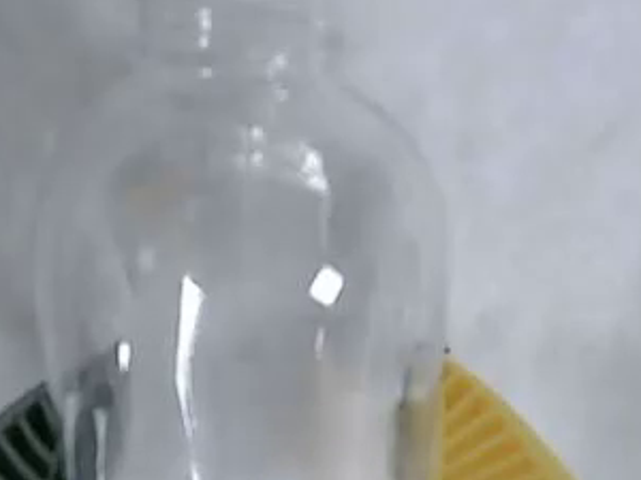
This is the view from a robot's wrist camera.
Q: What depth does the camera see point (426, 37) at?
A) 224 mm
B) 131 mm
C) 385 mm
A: B) 131 mm
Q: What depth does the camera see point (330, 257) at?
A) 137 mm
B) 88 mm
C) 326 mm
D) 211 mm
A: A) 137 mm
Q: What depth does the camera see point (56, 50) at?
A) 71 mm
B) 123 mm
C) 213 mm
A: B) 123 mm
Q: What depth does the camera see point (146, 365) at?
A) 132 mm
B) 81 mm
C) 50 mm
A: A) 132 mm
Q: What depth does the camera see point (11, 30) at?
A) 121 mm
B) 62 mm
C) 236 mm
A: A) 121 mm
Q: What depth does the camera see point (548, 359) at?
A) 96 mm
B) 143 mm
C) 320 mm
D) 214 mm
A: B) 143 mm
